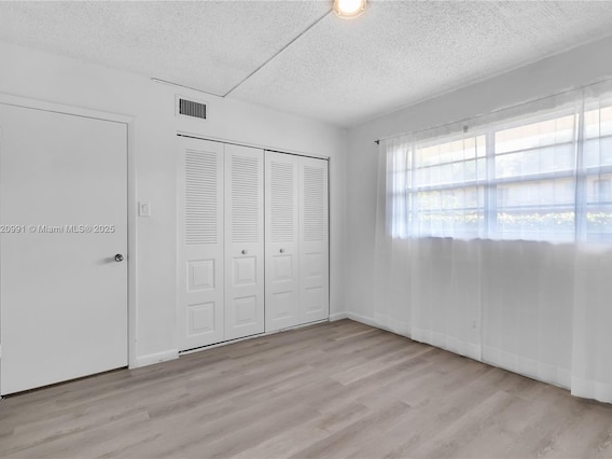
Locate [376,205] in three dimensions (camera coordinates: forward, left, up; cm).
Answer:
(410, -89, 30)

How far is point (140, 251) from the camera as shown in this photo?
3.12 meters

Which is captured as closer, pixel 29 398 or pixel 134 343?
pixel 29 398

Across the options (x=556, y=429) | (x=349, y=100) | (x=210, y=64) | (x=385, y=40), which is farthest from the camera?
(x=349, y=100)

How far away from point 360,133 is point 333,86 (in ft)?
4.04

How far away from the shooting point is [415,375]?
110 inches

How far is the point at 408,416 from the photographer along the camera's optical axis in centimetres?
219

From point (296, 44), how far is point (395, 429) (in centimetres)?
278

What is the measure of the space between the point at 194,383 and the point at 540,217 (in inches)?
123

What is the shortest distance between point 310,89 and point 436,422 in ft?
9.98

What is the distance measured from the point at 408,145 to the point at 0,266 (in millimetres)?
3770

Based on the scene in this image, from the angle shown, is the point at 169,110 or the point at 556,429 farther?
the point at 169,110

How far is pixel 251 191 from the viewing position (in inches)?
151

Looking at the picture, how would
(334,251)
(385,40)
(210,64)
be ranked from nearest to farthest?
(385,40) → (210,64) → (334,251)

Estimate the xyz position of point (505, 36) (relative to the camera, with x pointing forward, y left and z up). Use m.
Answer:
(2.34, -1.45, 1.40)

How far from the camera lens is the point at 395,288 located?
385 centimetres

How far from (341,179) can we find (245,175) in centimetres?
142

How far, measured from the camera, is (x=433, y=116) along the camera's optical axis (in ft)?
11.3

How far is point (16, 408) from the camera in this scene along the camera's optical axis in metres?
2.41

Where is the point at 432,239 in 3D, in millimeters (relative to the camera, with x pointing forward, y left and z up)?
(3427, -1338, -108)

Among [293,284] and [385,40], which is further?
[293,284]

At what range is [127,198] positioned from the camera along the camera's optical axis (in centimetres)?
305

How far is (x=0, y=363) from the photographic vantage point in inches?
101
